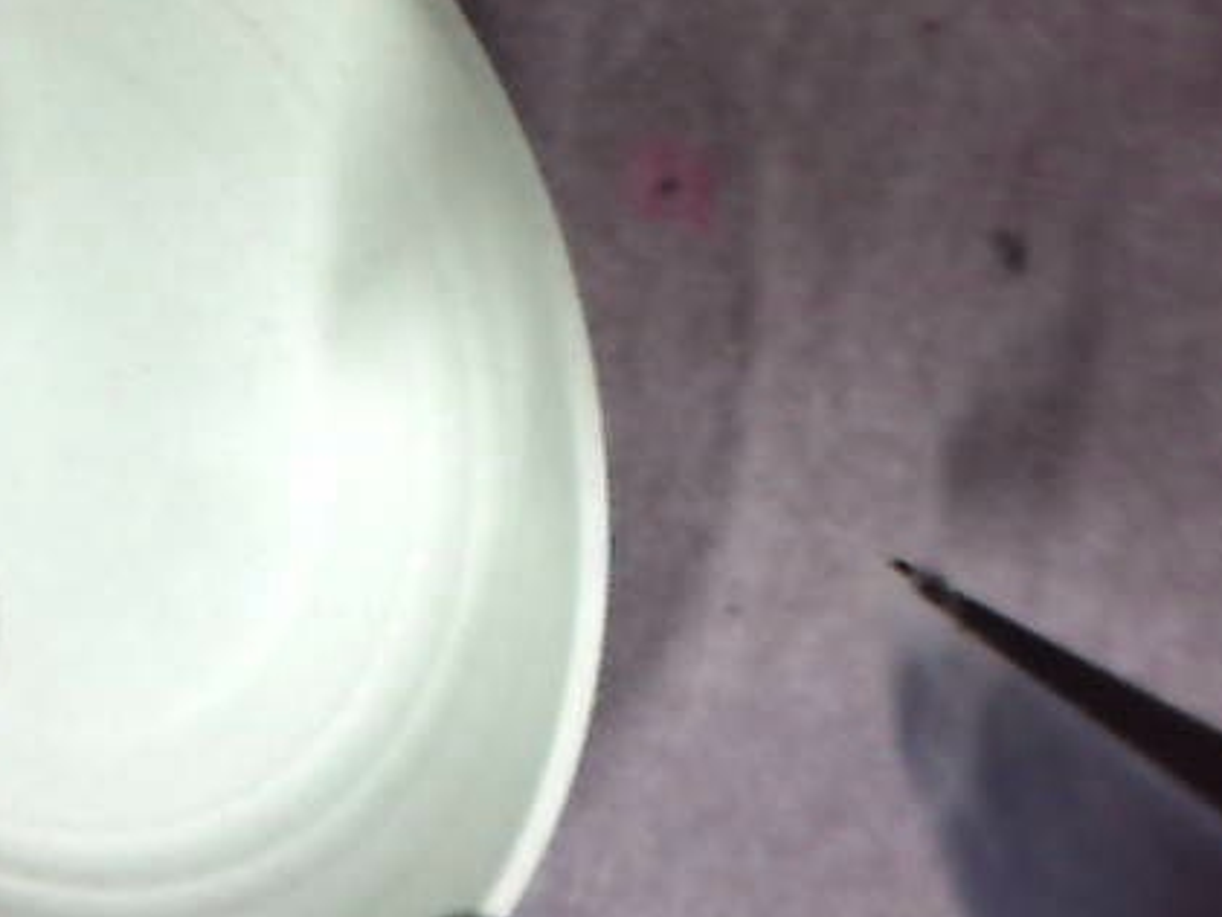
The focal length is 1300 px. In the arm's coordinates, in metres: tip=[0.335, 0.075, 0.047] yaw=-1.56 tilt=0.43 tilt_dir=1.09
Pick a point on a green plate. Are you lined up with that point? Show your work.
Green plate: at (27, 311)
Where the gripper would land: (540, 508)
Offset right in the picture ≈ -0.081 m
Offset up in the picture ≈ 0.019 m
Picture right, in the arm's axes = (cos(yaw), sin(yaw)) = (cos(-1.56), sin(-1.56)) = (0.011, -1.000)
Picture up, in the arm's axes = (-sin(yaw), cos(yaw)) = (1.000, 0.011)
Move = offset right × picture right + offset up × picture up = -0.081 × (0.011, -1.000) + 0.019 × (1.000, 0.011) = (0.018, 0.081) m
Goal = tip + move = (0.335, 0.075) + (0.018, 0.081) = (0.353, 0.156) m
Distance to move = √(0.018² + 0.081²) = 0.083 m
Lined up (within 0.02 m)? 0.083 ≥ 0.02, so no
